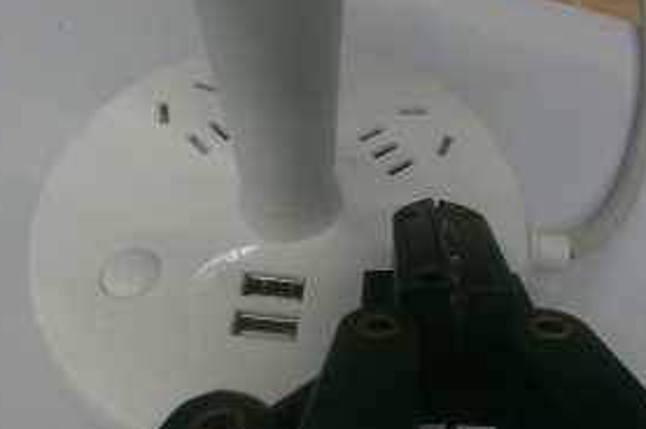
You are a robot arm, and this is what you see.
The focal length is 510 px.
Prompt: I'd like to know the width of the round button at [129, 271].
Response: Approx. 12 millimeters.

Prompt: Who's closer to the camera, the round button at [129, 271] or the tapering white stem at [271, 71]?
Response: The tapering white stem.

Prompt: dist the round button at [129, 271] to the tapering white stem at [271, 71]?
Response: Approx. 59 millimeters.

